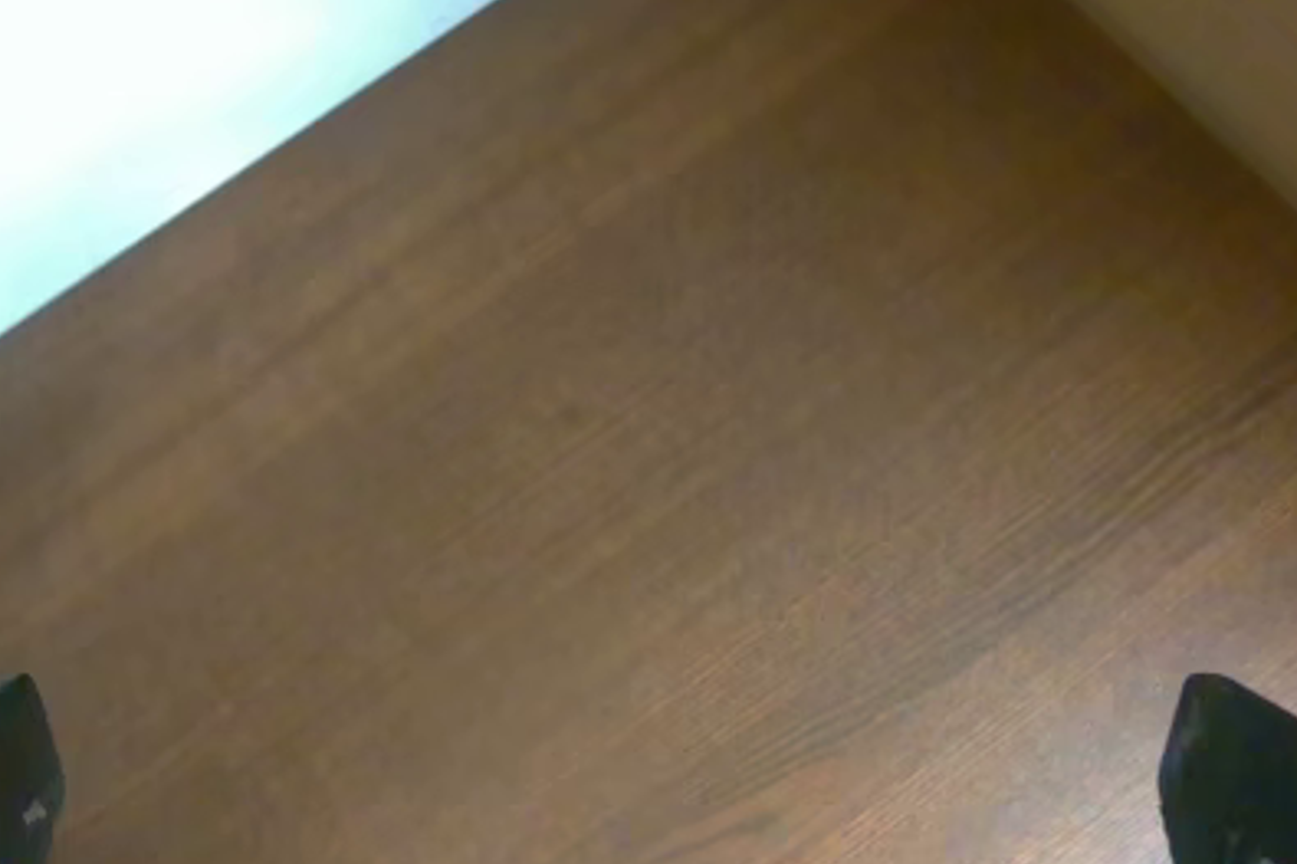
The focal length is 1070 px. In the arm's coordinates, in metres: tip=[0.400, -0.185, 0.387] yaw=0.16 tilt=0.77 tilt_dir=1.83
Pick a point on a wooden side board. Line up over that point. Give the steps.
Wooden side board: pixel (612, 523)
Where the gripper would land: (709, 716)
Offset right in the image ≈ -0.044 m
Offset up in the image ≈ 0.085 m
Image right, in the arm's axes = (cos(yaw), sin(yaw)) = (cos(0.16), sin(0.16)) = (0.987, 0.159)
Image up, in the arm's axes = (-sin(yaw), cos(yaw)) = (-0.159, 0.987)
Move = offset right × image right + offset up × image up = -0.044 × (0.987, 0.159) + 0.085 × (-0.159, 0.987) = (-0.057, 0.077) m
New position = tip + move = (0.400, -0.185) + (-0.057, 0.077) = (0.343, -0.108) m
Distance to move = √((-0.057)² + 0.077²) = 0.096 m
Lined up already (within 0.02 m)? 0.096 ≥ 0.02, so no
